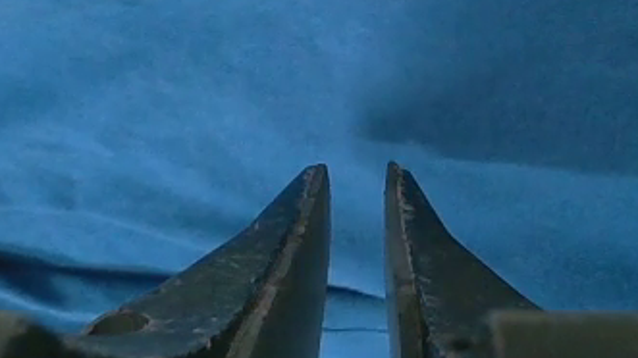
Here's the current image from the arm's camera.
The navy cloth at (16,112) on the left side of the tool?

Yes

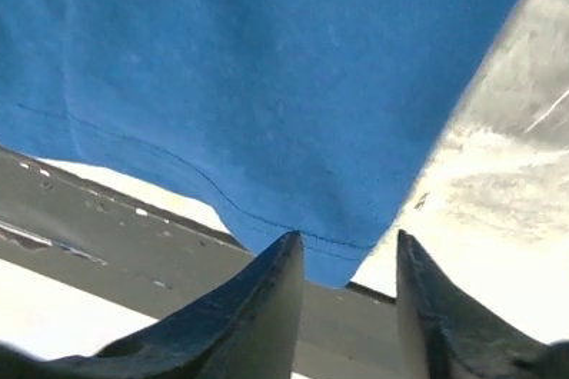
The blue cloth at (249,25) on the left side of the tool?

Yes

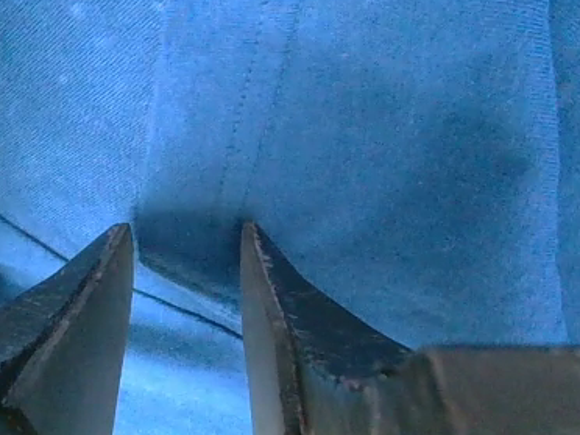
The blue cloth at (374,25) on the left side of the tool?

No

